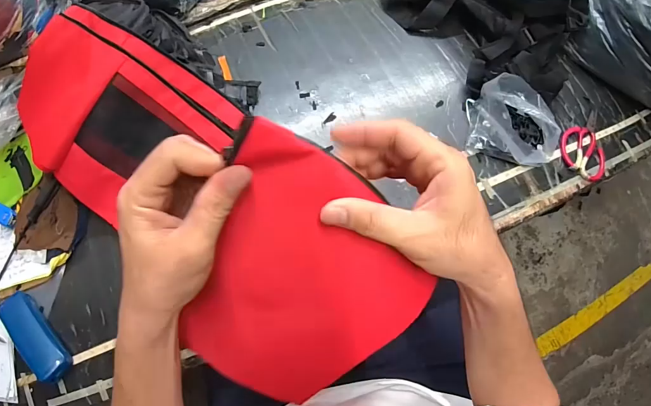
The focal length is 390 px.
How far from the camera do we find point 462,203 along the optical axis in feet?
0.821

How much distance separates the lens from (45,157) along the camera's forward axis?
0.460 m

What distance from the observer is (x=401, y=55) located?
662mm

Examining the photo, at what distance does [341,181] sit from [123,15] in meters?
0.496

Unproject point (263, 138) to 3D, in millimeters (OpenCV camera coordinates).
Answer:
(-38, -41, 236)

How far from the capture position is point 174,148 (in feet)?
0.772

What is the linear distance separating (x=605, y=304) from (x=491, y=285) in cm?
139.1

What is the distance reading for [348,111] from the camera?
0.606 metres

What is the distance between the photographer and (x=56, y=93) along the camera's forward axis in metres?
0.448

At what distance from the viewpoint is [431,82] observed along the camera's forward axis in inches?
25.01

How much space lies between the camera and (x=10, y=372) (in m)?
0.426

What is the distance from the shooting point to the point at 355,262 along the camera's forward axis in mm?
286

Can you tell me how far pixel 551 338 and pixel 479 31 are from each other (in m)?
1.062

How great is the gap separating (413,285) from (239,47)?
56.7cm

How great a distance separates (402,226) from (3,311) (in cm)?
58.7

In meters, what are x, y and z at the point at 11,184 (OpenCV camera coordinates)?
(-0.582, -0.061, 0.549)

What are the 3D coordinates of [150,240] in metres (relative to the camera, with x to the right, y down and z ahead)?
(-0.116, 0.022, 0.238)

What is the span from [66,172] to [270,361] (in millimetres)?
400
